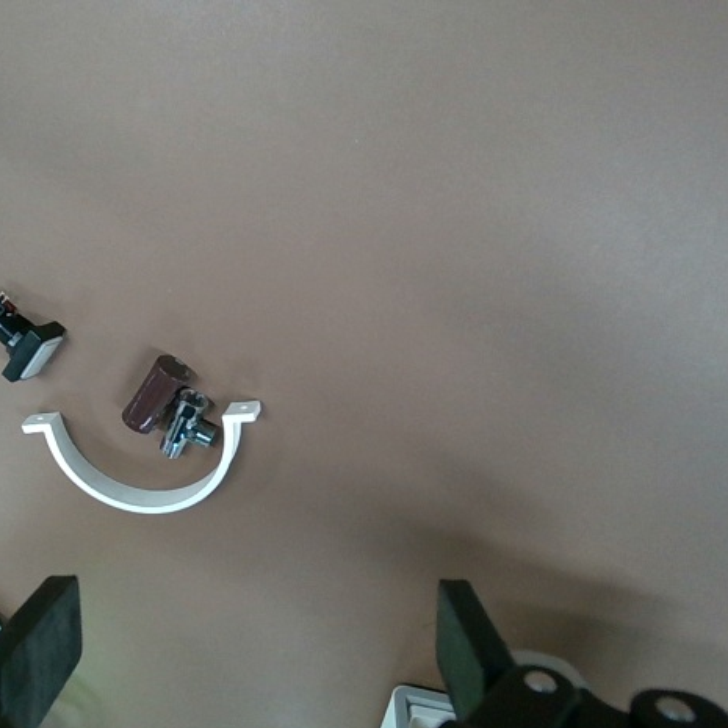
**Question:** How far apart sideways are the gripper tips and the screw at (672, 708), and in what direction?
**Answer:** Right 6.9 cm

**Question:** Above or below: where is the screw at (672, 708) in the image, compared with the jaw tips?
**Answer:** Below

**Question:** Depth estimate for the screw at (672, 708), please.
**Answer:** About 9.4 cm

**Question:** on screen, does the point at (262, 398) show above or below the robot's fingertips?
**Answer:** Above

